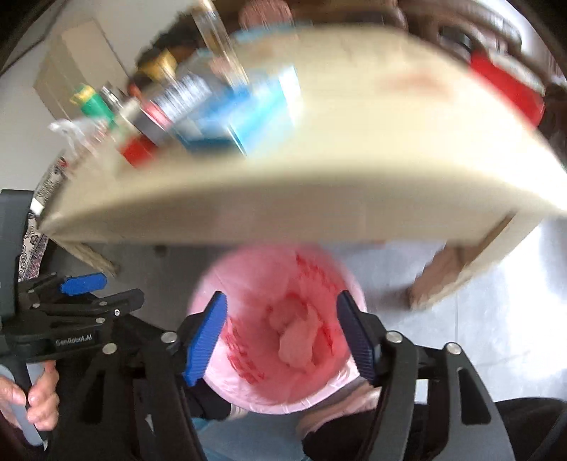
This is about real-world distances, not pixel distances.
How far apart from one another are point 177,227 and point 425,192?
0.665 feet

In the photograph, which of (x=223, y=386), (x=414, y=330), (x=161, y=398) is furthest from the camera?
(x=414, y=330)

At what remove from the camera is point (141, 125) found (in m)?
0.155

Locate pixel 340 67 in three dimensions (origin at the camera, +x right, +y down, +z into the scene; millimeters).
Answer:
(72, -206, 194)

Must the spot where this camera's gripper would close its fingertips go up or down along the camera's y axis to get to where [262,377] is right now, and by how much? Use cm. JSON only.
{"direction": "down", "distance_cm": 21.1}

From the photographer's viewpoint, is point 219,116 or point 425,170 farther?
point 219,116

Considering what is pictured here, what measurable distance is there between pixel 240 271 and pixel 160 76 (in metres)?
0.327

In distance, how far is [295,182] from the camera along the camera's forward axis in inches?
4.84

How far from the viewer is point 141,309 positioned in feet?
2.182

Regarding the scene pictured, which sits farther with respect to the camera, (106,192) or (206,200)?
(106,192)

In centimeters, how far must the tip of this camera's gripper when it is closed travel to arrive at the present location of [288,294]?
34.8

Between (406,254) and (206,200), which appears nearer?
(206,200)

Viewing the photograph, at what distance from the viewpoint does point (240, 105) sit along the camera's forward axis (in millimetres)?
135

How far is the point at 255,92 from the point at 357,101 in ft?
0.270

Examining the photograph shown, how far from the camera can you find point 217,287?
1.120ft

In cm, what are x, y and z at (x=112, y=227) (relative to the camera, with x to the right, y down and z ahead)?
(-20.8, -1.5, 21.0)

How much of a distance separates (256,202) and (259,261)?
8.95 inches

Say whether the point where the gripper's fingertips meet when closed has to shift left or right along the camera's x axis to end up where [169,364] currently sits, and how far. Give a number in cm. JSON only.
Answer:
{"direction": "left", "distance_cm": 3.7}

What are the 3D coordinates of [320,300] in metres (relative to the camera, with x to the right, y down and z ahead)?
(0.081, 0.123, 0.423)

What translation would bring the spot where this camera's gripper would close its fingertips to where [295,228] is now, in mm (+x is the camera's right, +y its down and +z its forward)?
(11, -45, 44)

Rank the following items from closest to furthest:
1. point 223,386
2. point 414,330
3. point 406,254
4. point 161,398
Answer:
point 161,398 → point 223,386 → point 414,330 → point 406,254

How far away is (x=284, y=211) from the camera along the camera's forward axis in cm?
15.0

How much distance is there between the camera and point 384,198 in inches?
4.77

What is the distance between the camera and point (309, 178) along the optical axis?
120mm

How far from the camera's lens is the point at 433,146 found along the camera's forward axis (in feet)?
0.341

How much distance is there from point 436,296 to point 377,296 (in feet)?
0.559
